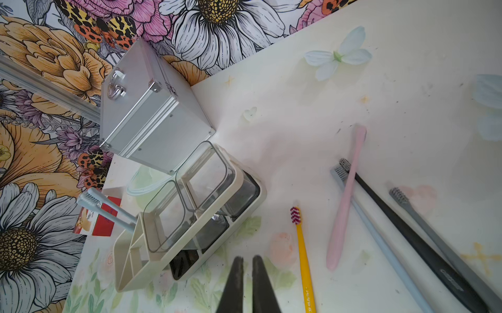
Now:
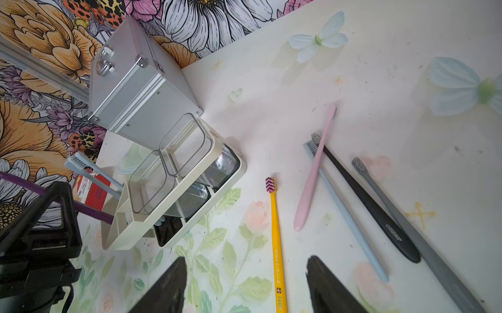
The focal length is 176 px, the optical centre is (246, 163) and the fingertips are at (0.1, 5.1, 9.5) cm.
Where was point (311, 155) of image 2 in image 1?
[340, 182]
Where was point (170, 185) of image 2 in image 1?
[188, 220]
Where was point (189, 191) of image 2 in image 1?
[207, 224]
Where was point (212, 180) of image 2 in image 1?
[231, 208]
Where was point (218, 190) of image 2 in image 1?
[236, 219]
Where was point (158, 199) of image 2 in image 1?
[176, 236]
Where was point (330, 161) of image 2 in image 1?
[365, 191]
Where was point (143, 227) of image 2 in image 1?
[160, 265]
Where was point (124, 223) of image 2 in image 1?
[138, 260]
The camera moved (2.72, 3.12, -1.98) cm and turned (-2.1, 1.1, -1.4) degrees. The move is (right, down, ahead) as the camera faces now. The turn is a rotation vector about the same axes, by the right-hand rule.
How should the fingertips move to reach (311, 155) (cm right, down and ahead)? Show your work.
Same point in image 1: (340, 182)
Lens distortion: small
Corrected for the turn = (340, 182) rotated by (2.1, -1.1, 1.4) degrees = (335, 178)
Parallax in x = 335 - 311 = 24 px
Pixels from centre = 335 - 246 = 89 px
Depth = (focal length × move right - pixels from centre × move ahead) / parallax = (176 × 2.72 - 89 × (-1.98)) / 24 = (478.72 - (-176.22)) / 24 = 654.94 / 24 = 27.3 cm
Right of the camera = (x - centre x) × depth / focal length = (311 - 246) × 27.3 / 176 = 10.1 cm
Down from the camera = (y - centre y) × depth / focal length = (155 - 163) × 27.3 / 176 = -1.2 cm
From the fingertips = (right, down, depth) - fingertips = (10.1, -1.2, 27.3) - (0.1, 5.1, 9.5) = (10.0, -6.3, 17.8) cm
If I closed now, would that point be between the fingertips? no
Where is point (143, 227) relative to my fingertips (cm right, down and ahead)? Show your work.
Same point in image 1: (160, 265)
Lens distortion: small
Corrected for the turn = (160, 265) rotated by (2.1, -1.1, 1.4) degrees = (155, 255)
Parallax in y = 255 - 227 = 28 px
Pixels from centre = 255 - 163 = 92 px
Depth = (focal length × move down - pixels from centre × move ahead) / parallax = (176 × 3.12 - 92 × (-1.98)) / 28 = (549.12 - (-182.16)) / 28 = 731.28 / 28 = 26.1 cm
Right of the camera ≈ -15.2 cm
Down from the camera ≈ 8.8 cm
From the fingertips = (right, down, depth) - fingertips = (-15.2, 8.8, 26.1) - (0.1, 5.1, 9.5) = (-15.3, 3.7, 16.6) cm
If I closed now, would that point be between the fingertips? no
